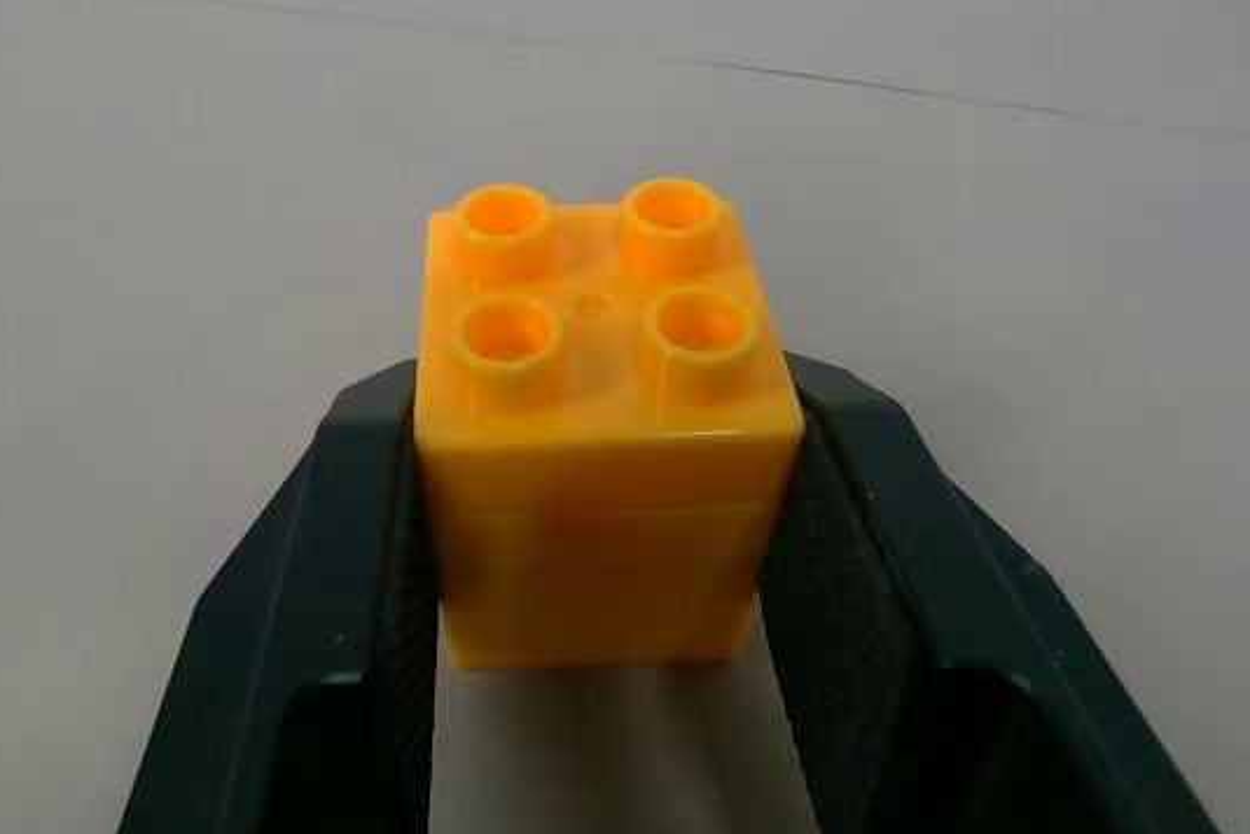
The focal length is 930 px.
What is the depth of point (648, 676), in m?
0.09
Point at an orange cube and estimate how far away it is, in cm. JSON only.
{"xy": [608, 419], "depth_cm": 7.3}
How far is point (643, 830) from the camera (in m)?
0.08
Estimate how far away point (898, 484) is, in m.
0.07
